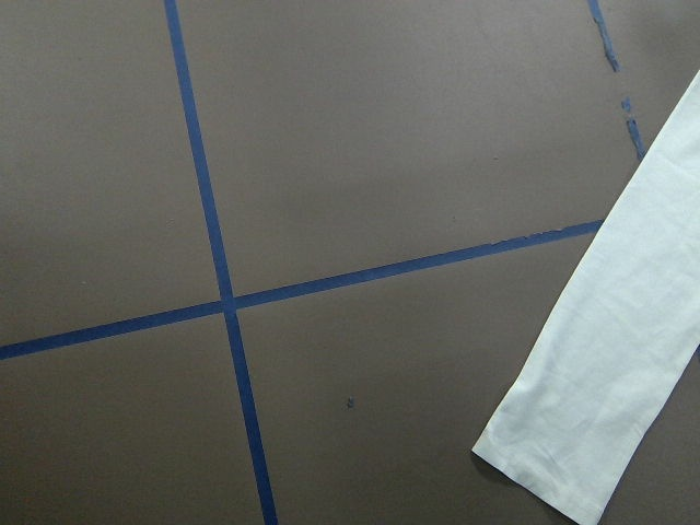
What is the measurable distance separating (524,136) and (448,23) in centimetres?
12.8

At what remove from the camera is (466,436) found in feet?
1.371

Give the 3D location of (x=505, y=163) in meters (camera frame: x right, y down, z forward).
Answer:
(0.141, -0.093, 0.462)

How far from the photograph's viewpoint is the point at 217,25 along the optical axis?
449 millimetres

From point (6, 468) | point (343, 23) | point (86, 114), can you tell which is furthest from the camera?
point (343, 23)

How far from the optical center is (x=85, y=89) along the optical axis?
42.6cm

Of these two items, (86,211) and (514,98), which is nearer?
(86,211)

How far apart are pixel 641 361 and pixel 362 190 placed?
0.286 meters

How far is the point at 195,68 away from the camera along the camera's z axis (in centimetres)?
44.0

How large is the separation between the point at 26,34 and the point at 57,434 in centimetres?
33.0

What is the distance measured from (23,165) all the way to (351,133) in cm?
27.0

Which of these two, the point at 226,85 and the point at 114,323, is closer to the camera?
the point at 114,323

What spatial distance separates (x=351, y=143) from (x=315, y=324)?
16.1 cm

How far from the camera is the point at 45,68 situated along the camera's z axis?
0.424 metres

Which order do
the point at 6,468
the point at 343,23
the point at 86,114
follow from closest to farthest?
the point at 6,468, the point at 86,114, the point at 343,23

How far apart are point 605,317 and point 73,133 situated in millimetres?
480

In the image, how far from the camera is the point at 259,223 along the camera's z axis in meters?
0.426

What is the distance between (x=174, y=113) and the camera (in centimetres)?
43.2

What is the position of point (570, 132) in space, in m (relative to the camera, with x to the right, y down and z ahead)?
(0.206, -0.124, 0.476)

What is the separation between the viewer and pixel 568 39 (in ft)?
1.613

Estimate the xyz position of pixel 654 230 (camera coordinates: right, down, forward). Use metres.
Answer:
(0.281, -0.033, 0.469)

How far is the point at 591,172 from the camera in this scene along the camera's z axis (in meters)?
0.472

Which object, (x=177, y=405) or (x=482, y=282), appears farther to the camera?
(x=482, y=282)
